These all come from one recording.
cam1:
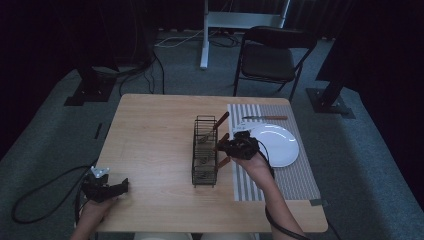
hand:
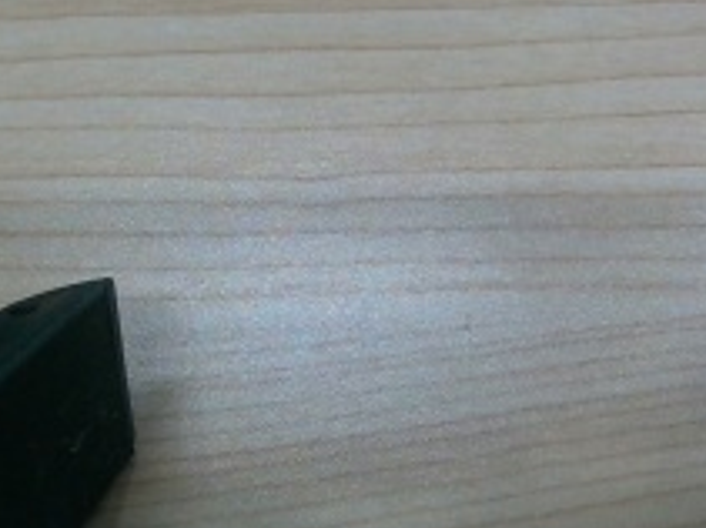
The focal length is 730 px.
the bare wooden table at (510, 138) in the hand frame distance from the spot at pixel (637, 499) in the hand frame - 2in
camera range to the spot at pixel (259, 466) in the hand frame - 4in
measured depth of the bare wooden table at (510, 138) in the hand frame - 5in
